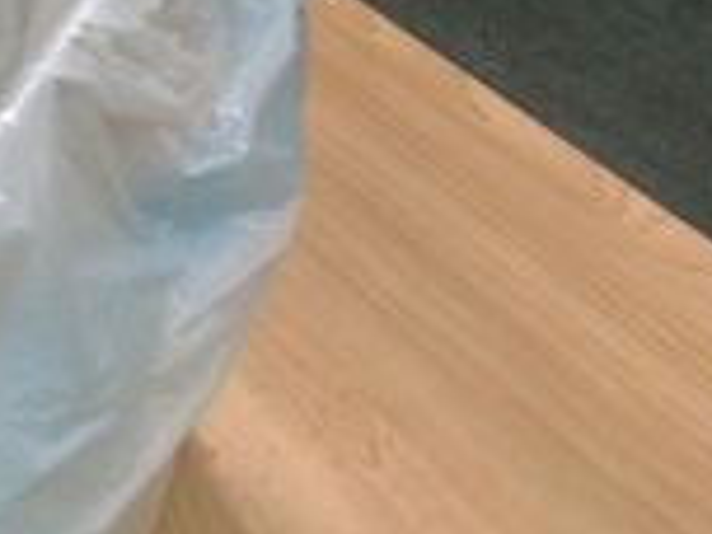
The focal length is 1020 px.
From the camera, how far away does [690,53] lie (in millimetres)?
1467

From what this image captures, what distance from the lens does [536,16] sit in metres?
1.510

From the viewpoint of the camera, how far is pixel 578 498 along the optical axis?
0.393 metres

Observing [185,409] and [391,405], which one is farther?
[391,405]

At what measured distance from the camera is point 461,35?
4.860 ft

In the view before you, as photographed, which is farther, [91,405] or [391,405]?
[391,405]

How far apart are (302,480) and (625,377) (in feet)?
0.449

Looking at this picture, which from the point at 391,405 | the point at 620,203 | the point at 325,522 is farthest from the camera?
the point at 620,203

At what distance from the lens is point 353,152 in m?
0.495

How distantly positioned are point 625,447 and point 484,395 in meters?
0.055

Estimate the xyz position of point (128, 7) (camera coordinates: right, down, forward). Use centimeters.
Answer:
(-4.3, -4.9, 18.7)

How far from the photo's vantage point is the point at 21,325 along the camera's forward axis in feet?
0.538

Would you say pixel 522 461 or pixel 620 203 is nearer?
pixel 522 461

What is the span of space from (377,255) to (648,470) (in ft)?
0.460

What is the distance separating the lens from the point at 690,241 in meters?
0.470

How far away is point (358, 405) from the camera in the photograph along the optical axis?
41.1 centimetres

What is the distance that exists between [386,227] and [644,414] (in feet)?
0.439

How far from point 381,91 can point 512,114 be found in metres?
0.067

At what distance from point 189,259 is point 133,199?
0.079ft

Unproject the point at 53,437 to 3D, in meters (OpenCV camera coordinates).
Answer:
(-0.051, 0.028, 0.169)

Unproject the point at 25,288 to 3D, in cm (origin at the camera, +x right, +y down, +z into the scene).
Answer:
(-5.4, 0.3, 16.3)

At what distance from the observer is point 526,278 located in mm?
453

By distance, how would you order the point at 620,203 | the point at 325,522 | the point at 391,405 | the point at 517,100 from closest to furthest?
1. the point at 325,522
2. the point at 391,405
3. the point at 620,203
4. the point at 517,100
